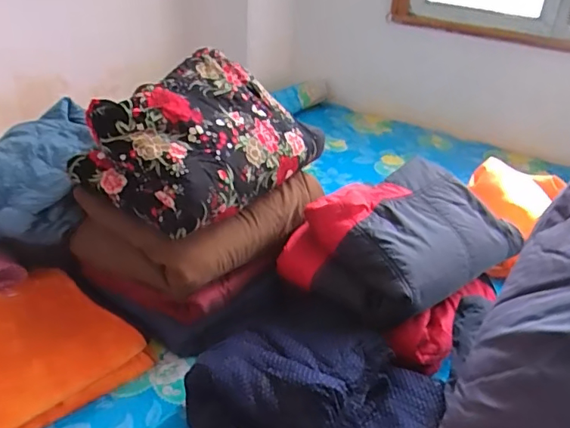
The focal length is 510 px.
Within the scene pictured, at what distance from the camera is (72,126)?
1.030 m

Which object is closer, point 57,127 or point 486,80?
point 57,127

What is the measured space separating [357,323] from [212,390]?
0.839 feet

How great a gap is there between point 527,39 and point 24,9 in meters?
1.324

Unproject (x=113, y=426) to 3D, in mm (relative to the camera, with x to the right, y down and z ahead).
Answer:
(-249, 309, 748)

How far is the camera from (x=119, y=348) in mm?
821

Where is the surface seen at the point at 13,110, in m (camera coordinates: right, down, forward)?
(-0.714, -0.272, 1.353)

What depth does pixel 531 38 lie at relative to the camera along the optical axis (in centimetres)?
146.1

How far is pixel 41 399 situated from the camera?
0.735 metres

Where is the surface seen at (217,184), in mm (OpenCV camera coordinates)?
(-100, -44, 756)

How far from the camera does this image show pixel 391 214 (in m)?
0.881

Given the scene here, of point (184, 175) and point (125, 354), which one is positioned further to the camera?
point (125, 354)

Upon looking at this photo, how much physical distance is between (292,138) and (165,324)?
0.385 metres

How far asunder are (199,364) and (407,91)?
1.463 metres

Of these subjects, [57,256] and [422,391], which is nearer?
[422,391]

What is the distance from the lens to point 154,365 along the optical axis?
840 mm

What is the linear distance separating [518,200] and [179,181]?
2.455 ft

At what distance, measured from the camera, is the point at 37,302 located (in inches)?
34.50

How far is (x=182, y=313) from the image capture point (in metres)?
0.829

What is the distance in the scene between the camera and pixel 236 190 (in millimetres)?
791

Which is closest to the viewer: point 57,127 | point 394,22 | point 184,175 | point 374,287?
point 184,175

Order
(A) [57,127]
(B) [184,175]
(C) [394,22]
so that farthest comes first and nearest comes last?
(C) [394,22] → (A) [57,127] → (B) [184,175]

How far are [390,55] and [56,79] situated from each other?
3.549ft
